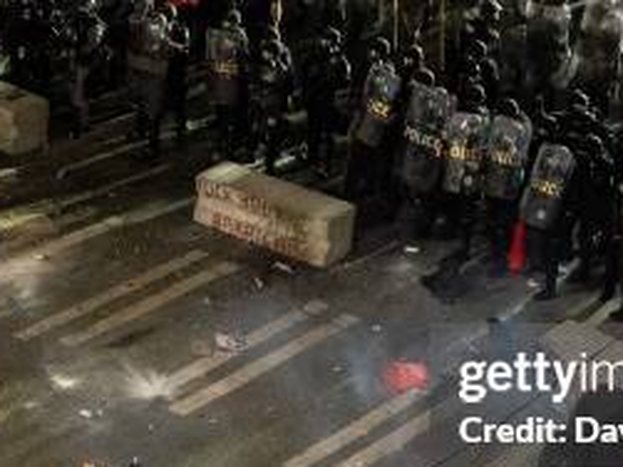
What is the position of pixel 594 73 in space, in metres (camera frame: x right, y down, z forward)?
(2.68, -1.51, 20.68)

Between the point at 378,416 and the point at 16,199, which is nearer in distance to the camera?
the point at 378,416

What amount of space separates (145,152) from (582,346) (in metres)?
4.89

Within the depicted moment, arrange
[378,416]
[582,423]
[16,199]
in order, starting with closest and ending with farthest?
1. [582,423]
2. [378,416]
3. [16,199]

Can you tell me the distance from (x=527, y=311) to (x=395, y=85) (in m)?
2.24

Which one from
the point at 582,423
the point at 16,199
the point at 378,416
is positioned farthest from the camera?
the point at 16,199

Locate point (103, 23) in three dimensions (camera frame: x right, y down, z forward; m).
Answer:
(-1.91, -1.92, 20.03)

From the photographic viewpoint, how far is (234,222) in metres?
18.6

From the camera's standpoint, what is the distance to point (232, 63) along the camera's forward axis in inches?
756

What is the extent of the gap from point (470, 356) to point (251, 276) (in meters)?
2.08

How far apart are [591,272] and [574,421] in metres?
6.56

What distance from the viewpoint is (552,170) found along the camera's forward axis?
688 inches

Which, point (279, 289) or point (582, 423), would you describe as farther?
point (279, 289)

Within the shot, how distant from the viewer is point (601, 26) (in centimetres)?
2063

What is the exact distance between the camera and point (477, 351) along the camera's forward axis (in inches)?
672

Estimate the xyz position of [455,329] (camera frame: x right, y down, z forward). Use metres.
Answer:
(1.14, 0.76, 17.39)

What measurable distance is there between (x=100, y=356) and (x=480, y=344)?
2.99m

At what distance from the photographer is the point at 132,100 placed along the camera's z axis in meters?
21.0

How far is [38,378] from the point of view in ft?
53.1

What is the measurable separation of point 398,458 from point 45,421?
2537 millimetres

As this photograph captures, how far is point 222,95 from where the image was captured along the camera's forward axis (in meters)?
19.4

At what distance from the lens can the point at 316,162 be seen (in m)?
20.1

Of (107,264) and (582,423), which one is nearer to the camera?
(582,423)
